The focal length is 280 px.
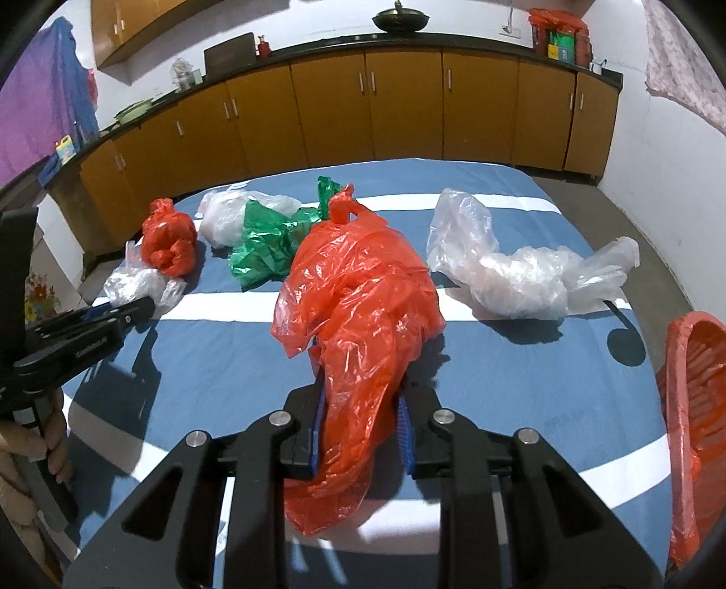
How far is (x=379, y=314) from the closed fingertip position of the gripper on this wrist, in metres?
0.047

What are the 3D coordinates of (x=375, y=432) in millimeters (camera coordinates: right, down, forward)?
(4, 44, 83)

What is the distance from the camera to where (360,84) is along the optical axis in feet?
3.602

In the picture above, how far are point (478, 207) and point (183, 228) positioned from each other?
0.813 feet

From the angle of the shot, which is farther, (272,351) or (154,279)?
(154,279)

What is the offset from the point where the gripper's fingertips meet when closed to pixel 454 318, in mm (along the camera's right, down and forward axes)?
(55, -22, 37)

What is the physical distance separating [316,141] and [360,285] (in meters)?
1.524

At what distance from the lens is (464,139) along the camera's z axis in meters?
1.271

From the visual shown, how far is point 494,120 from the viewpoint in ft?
3.782

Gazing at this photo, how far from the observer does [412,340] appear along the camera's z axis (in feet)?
0.325

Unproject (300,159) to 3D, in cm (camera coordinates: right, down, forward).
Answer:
(-35.7, -77.1, 143.3)

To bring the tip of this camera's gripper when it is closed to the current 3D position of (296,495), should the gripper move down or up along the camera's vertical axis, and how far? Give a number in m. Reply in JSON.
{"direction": "down", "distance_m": 0.034}

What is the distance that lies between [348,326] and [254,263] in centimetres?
13.7

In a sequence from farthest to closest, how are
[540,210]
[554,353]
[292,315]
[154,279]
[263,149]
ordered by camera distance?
[263,149], [540,210], [154,279], [554,353], [292,315]

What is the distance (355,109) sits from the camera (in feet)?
3.961

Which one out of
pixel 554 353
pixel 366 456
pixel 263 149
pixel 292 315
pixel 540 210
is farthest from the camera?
pixel 263 149

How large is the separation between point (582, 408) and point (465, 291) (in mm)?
109

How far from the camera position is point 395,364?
0.295 feet

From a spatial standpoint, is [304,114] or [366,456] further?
[304,114]

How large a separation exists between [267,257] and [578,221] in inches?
57.21

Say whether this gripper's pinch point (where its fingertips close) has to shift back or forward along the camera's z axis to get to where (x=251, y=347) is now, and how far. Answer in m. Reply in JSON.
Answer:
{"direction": "forward", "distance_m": 0.038}

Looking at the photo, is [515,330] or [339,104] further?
[339,104]

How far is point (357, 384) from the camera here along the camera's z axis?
84 millimetres

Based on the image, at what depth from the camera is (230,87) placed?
107.1cm

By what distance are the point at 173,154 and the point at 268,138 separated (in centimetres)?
70.5

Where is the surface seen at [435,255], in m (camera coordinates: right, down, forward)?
(0.047, -0.026, 0.178)

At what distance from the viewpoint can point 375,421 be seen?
81 millimetres
